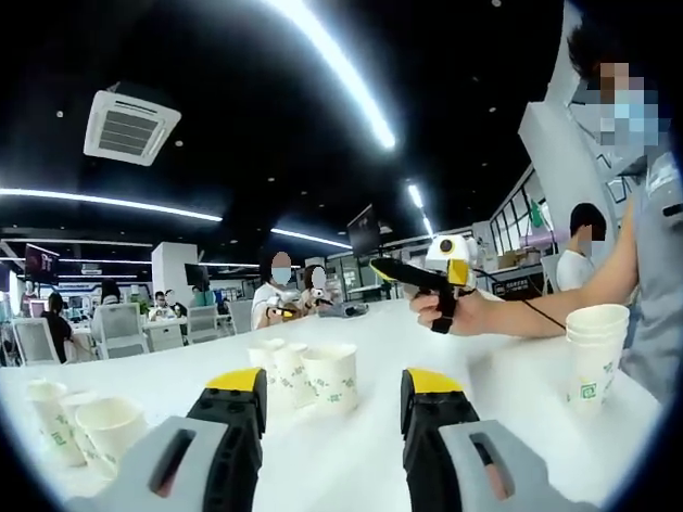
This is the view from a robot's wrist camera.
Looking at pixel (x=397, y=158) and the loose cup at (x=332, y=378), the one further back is pixel (x=397, y=158).
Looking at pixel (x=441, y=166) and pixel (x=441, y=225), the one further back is pixel (x=441, y=225).
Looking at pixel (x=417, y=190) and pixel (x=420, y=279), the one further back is pixel (x=417, y=190).
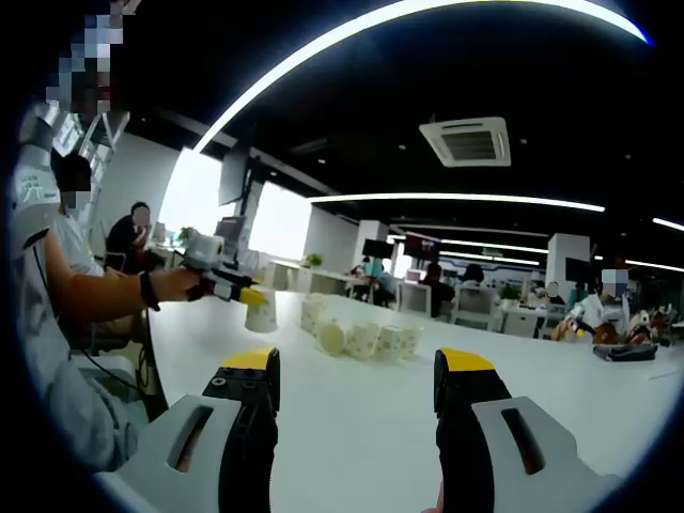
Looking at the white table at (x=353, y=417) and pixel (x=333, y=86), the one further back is pixel (x=333, y=86).
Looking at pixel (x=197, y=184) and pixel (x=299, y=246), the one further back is pixel (x=299, y=246).
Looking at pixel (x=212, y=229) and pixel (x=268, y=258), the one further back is pixel (x=268, y=258).
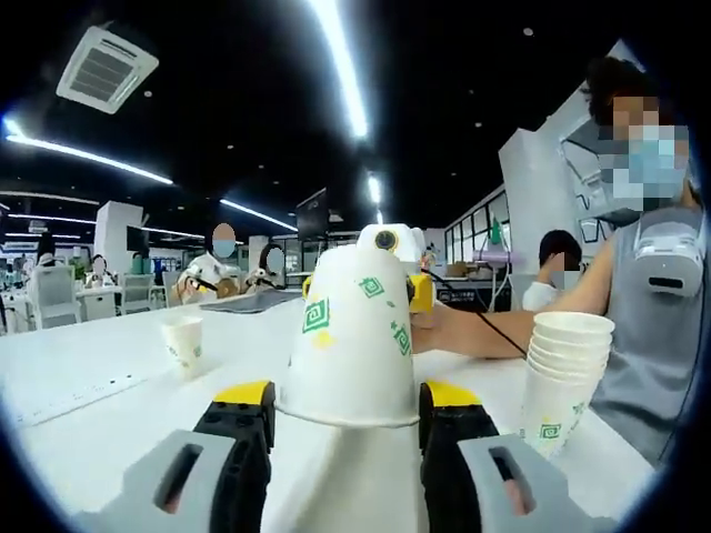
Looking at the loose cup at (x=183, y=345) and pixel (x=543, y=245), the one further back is pixel (x=543, y=245).
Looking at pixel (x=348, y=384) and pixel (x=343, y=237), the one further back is pixel (x=343, y=237).
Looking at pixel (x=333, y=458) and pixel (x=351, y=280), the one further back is pixel (x=333, y=458).
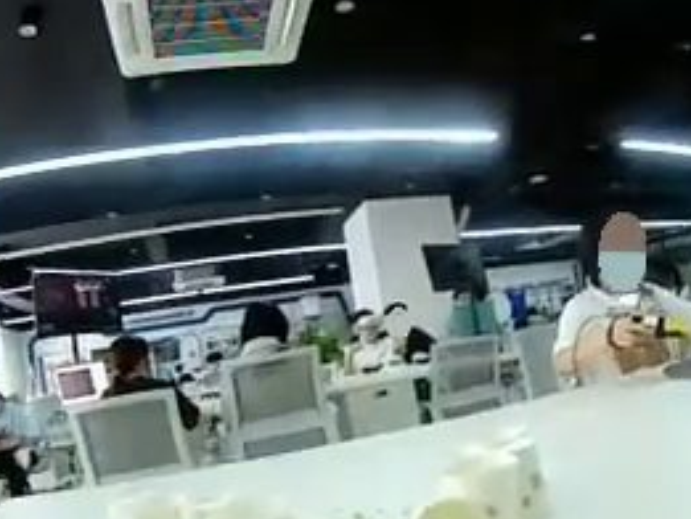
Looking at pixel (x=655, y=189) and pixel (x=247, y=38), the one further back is pixel (x=655, y=189).
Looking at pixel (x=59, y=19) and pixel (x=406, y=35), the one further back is pixel (x=406, y=35).
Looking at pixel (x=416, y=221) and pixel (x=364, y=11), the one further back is pixel (x=416, y=221).
